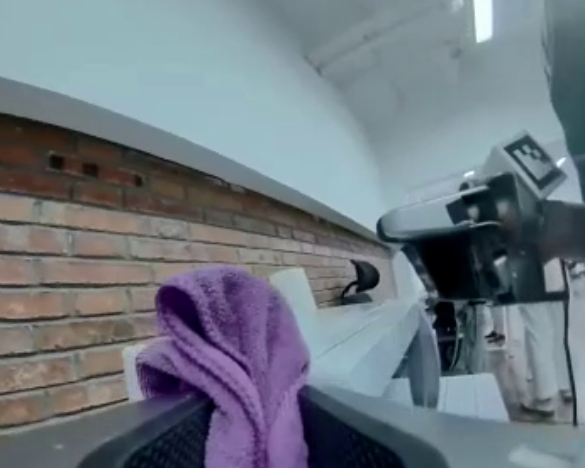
**Question:** Need to know the nearer one: the spot at pixel (302, 124) or the spot at pixel (75, 441).
**Answer:** spot at pixel (75, 441)

**Question:** Depth to the spot at pixel (182, 390), please. Measure in centimeters. Digits only.
**Answer:** 8.5

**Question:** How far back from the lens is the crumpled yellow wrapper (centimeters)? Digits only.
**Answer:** No crumpled yellow wrapper visible

